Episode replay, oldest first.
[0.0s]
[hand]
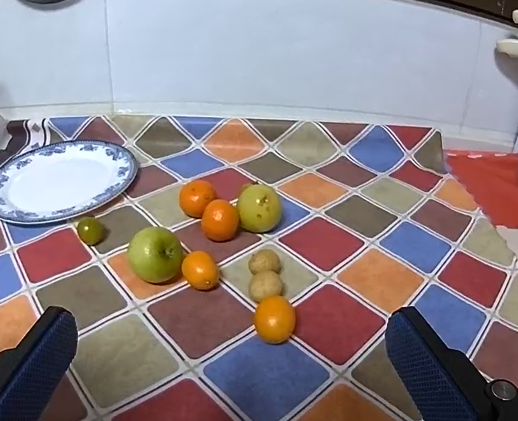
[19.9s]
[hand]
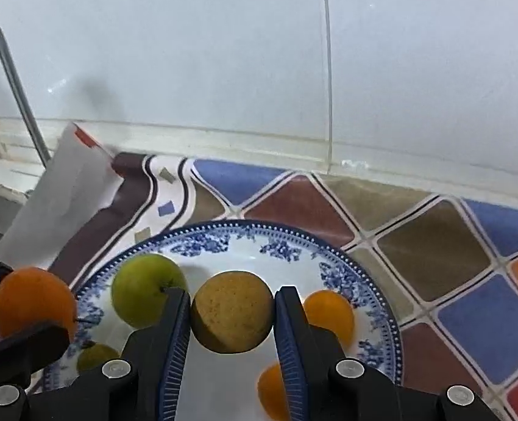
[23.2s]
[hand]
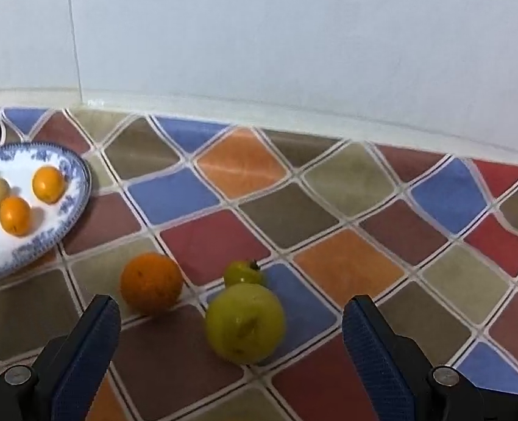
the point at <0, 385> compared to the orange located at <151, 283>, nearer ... point at <0, 385>
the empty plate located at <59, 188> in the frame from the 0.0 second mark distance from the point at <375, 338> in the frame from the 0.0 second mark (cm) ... 40.6
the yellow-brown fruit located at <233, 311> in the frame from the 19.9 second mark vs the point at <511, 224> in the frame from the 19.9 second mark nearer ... yellow-brown fruit located at <233, 311> in the frame from the 19.9 second mark
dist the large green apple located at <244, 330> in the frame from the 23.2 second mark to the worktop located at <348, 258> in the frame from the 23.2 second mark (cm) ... 13.2
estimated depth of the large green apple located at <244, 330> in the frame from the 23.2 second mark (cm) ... 19.4
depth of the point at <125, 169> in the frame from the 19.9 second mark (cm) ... 33.8
